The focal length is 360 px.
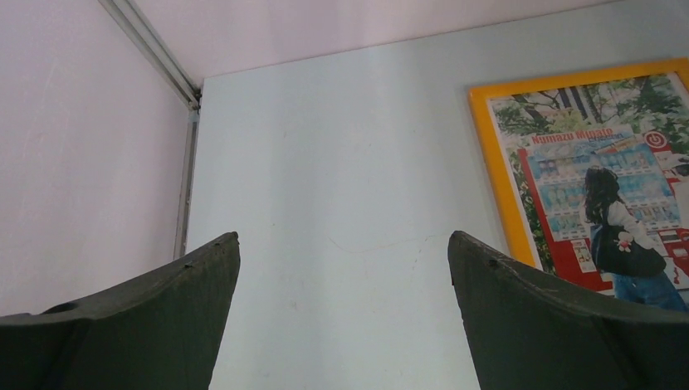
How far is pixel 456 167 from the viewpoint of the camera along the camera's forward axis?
54.9 centimetres

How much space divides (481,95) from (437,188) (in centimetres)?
18.4

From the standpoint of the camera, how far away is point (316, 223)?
1.786ft

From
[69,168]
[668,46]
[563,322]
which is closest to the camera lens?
[563,322]

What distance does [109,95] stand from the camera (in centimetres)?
50.7

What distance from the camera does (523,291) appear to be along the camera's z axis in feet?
0.284

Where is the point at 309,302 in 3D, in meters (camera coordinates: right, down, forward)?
(-0.049, 0.149, 0.495)

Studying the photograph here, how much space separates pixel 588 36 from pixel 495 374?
0.724 metres

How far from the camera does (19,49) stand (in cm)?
38.5

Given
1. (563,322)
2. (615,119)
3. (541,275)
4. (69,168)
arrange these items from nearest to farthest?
1. (563,322)
2. (541,275)
3. (69,168)
4. (615,119)

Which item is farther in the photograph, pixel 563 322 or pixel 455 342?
pixel 455 342

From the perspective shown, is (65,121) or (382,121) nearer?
(65,121)

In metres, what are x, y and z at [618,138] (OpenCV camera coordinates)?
(0.407, -0.084, 0.522)

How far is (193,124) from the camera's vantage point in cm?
70.1

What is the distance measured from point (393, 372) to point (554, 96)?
486 mm

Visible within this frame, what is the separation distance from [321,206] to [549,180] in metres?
0.335

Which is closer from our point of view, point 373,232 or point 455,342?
point 455,342

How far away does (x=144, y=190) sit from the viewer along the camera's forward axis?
1.819 feet

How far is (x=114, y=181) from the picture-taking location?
0.494 meters

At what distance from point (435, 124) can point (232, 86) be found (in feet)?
1.300

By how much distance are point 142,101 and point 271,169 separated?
9.20 inches

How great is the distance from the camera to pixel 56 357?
0.184 feet

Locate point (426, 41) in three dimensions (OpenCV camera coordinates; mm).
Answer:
(155, -291, 672)
